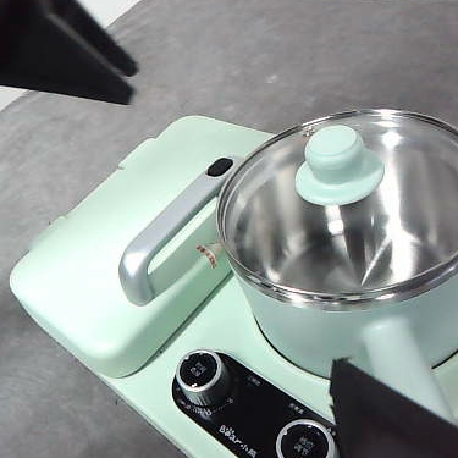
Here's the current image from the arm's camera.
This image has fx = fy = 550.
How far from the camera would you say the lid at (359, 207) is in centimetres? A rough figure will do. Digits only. 32
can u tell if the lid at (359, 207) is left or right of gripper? right
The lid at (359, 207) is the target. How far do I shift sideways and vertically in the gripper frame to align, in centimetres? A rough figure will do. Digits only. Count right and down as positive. 12, 2
